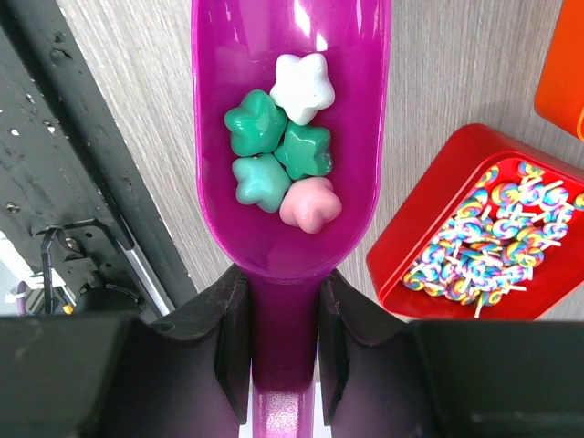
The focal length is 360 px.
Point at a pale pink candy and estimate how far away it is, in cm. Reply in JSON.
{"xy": [311, 204], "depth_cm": 12.6}
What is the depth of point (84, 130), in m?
0.30
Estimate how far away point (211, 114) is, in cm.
11.5
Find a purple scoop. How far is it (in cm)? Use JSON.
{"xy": [240, 36], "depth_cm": 11.5}
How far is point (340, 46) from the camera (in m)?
0.12
